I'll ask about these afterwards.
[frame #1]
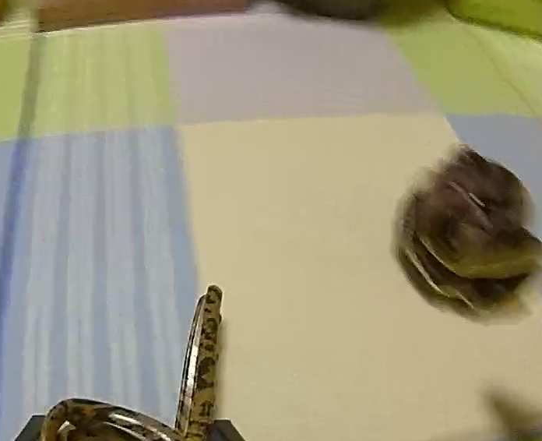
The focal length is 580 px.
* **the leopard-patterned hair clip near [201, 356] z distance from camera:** 0.17 m.
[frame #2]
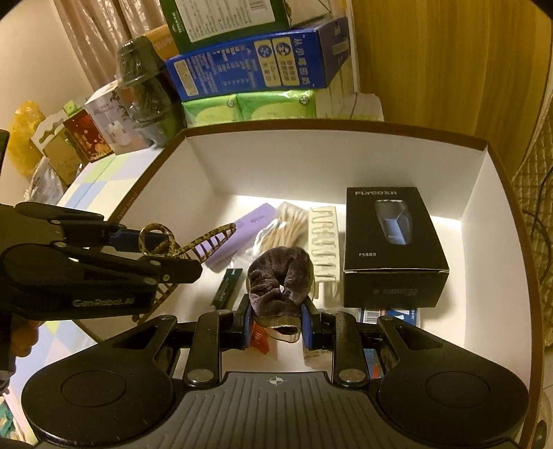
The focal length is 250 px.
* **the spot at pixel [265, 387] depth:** 0.05 m.
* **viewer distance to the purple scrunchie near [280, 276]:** 0.12 m.
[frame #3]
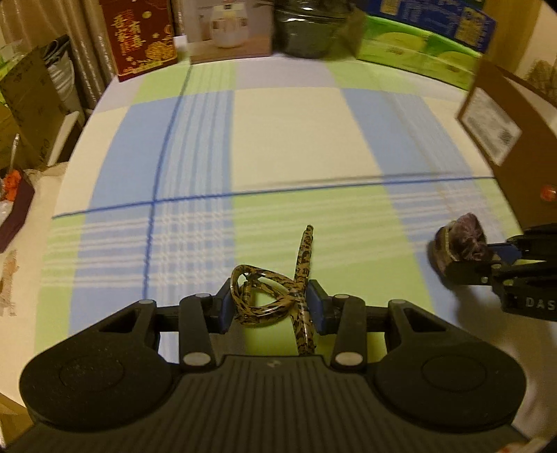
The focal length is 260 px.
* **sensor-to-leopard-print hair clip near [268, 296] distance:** 0.16 m.
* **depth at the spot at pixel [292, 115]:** 0.28 m.
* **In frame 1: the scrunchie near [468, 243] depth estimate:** 0.20 m.
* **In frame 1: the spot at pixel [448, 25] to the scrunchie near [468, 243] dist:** 0.24 m.
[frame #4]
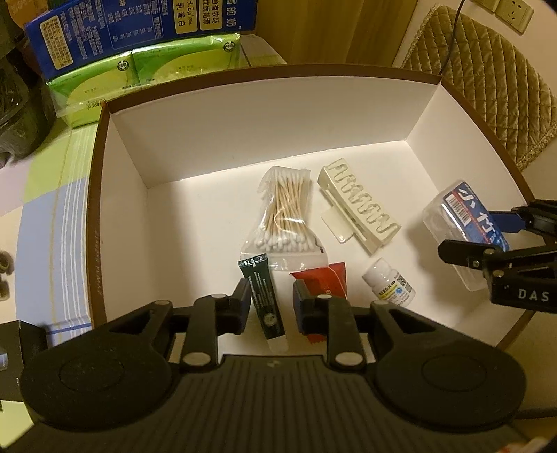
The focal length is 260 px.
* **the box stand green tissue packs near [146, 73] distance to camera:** 0.25 m.
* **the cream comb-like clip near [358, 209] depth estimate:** 0.21 m.
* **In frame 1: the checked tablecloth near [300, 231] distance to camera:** 0.23 m.
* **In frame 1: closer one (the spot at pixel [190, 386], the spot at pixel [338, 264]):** The spot at pixel [190, 386].
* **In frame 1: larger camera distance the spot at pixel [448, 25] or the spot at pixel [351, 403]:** The spot at pixel [448, 25].
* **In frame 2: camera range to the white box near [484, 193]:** 0.18 m.
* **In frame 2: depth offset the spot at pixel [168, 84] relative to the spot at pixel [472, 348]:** 0.25 m.
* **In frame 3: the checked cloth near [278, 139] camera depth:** 0.26 m.
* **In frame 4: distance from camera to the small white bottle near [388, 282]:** 0.20 m.
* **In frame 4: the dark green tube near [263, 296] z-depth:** 0.20 m.
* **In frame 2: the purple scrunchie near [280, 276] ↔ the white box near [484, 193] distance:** 0.21 m.
